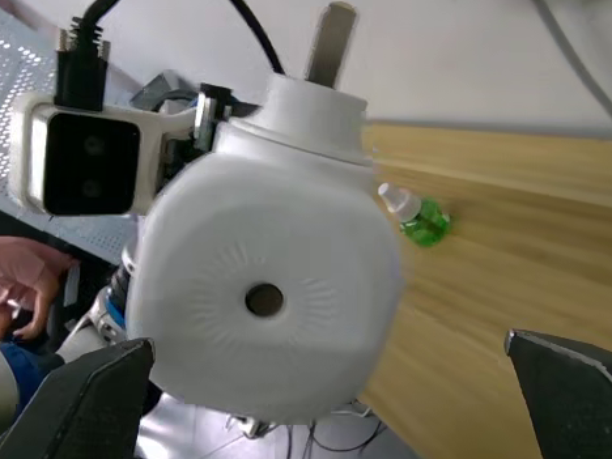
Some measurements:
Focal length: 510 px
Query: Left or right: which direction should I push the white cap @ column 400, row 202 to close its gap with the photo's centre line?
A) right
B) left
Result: B)
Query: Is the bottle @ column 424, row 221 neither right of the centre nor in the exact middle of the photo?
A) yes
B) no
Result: B)
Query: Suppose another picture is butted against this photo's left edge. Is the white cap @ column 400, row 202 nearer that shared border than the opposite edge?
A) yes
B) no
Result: B)
